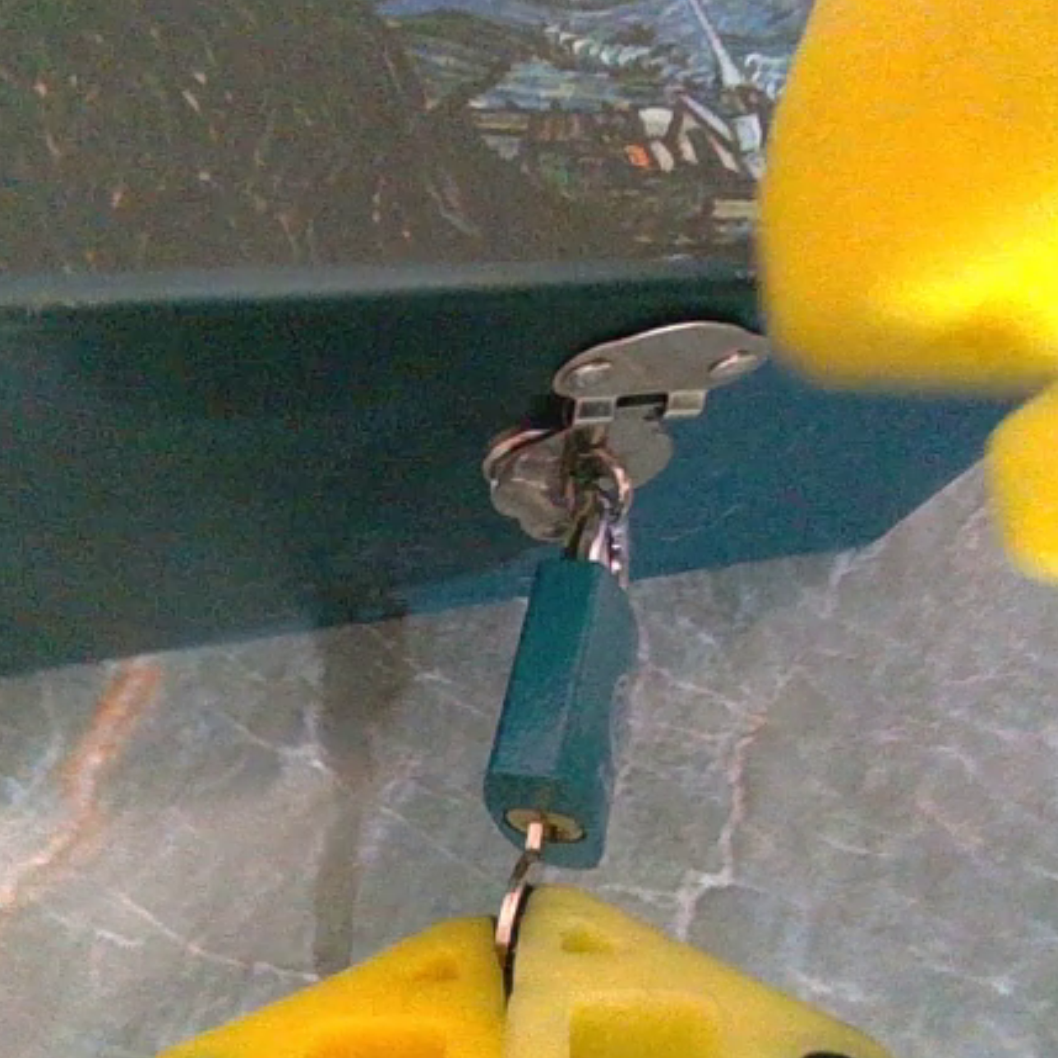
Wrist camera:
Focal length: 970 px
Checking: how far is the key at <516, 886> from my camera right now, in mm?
Approximately 89 mm.
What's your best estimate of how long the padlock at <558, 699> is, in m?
Approximately 0.04 m.
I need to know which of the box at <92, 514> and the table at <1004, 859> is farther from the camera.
The table.
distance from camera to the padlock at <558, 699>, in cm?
Approximately 9 cm.
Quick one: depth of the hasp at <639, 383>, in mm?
Approximately 92 mm.
